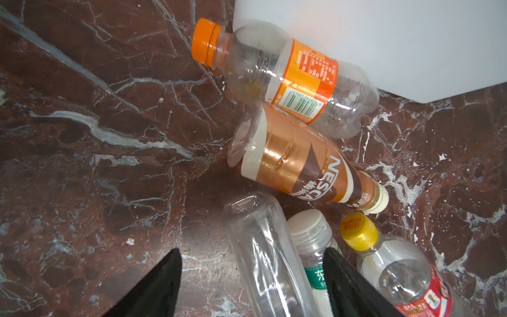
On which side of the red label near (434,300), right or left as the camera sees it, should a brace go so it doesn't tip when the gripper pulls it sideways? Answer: Left.
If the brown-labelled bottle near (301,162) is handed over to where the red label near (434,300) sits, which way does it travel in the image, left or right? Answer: Right.
